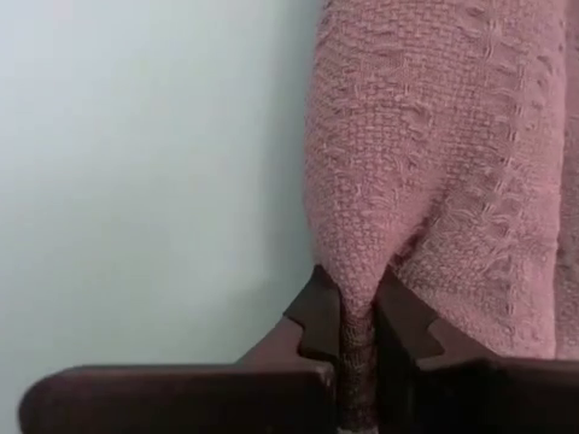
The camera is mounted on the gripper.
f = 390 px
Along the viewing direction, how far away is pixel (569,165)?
14.7 cm.
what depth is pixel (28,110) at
9.2 cm.
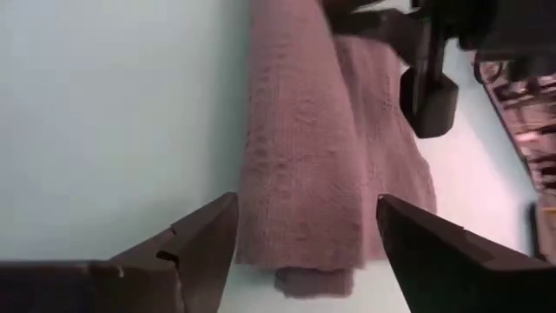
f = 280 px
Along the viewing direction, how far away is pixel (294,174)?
13.4 cm.
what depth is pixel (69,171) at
12.3 cm.
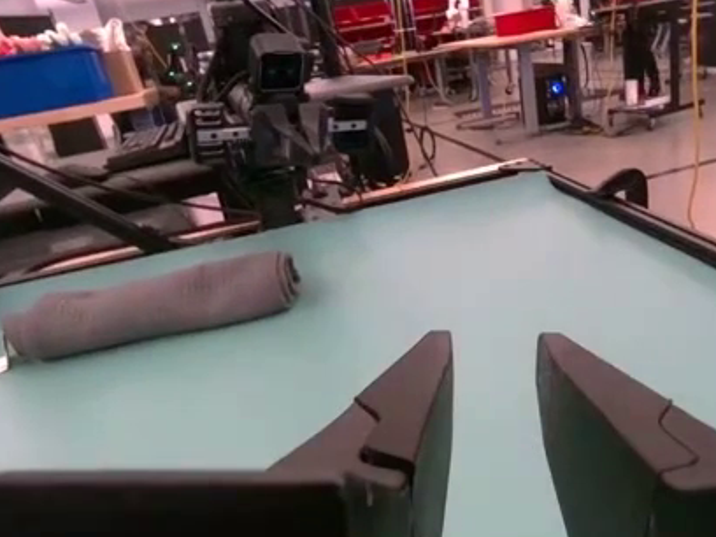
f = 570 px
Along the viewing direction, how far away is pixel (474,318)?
47.8 cm.
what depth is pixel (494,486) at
30.2 cm.
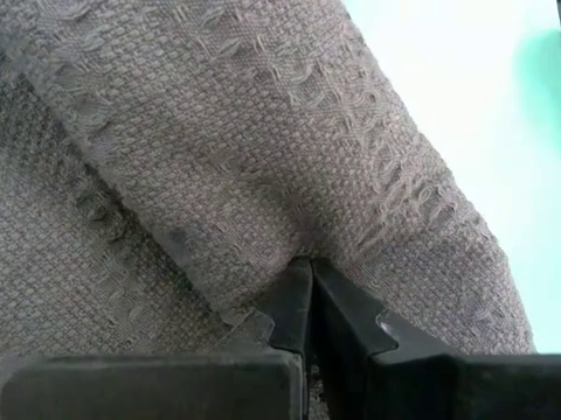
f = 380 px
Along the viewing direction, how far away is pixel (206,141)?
9.7 cm.
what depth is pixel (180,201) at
9.7 cm.
